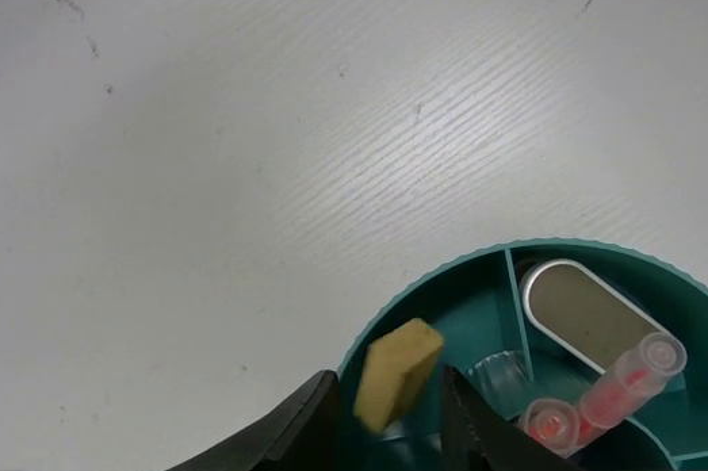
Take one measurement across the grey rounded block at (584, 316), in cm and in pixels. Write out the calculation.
Physical span ≈ 2.7 cm
Edges: (562, 345), (608, 285)
Apparent span = √((608 - 562)² + (345 - 285)²) = 76 px
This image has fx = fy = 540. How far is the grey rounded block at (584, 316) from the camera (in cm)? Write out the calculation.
Depth = focal length × physical span / apparent span = 540 × 2.7 / 76 = 19.2 cm
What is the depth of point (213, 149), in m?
0.26
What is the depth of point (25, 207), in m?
0.27
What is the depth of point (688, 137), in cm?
24.4
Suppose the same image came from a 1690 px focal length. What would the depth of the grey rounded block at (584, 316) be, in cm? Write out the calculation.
Depth = focal length × physical span / apparent span = 1690 × 2.7 / 76 = 60.0 cm
